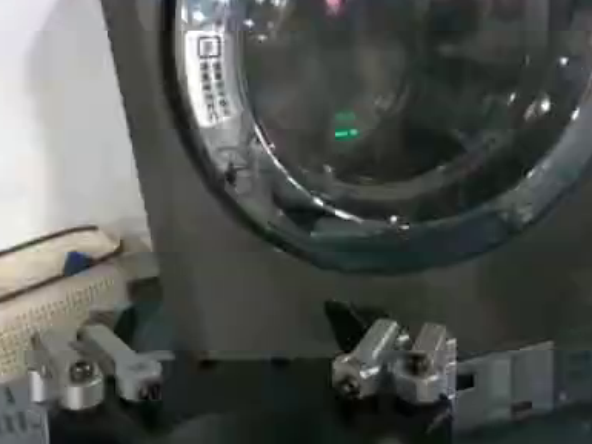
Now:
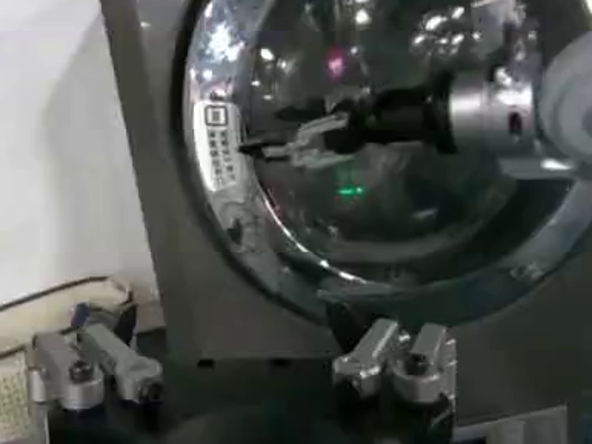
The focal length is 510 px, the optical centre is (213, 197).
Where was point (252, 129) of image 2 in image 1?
[247, 69]
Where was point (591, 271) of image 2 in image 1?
[584, 211]
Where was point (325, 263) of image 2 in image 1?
[321, 203]
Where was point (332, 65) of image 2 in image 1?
[330, 2]
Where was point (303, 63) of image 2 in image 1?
[299, 0]
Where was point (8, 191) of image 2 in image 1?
out of view
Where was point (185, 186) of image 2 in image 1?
[177, 123]
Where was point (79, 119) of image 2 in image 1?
[65, 64]
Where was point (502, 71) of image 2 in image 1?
moved
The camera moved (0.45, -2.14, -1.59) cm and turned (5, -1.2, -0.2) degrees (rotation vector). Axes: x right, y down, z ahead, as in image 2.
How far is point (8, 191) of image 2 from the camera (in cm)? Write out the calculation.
Same point in image 1: out of view, so can't triangulate
Depth by eye ≈ 142.3 cm
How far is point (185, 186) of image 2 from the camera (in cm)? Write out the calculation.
Same point in image 1: (177, 123)
Lens distortion: small
Without the rotation = (177, 123) rotated by (-5, 1.2, 0.2) degrees = (188, 168)
Shift in y = 168 - 186 = -18 px
Pixels from centre = 168 - 197 = -29 px
Depth = (focal length · move down - pixels from centre · move ahead) / shift = (510 · (-2.14) - (-29) · (-1.59)) / (-18) = (-1091.4 - 46.11) / (-18) = -1137.51 / (-18) = 63.2 cm
